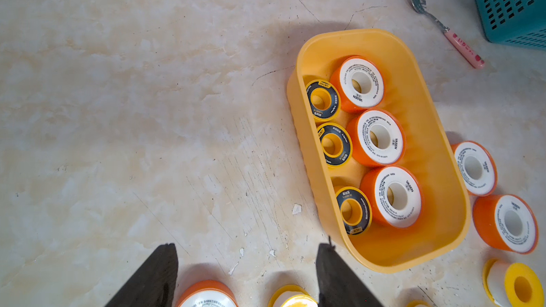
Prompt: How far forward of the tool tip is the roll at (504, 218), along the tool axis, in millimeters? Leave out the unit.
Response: 159

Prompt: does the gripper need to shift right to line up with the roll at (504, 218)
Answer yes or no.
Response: Yes.

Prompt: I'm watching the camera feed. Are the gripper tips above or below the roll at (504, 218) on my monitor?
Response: Below.

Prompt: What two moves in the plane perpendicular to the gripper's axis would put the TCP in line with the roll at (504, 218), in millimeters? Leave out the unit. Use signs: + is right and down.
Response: [350, 149]

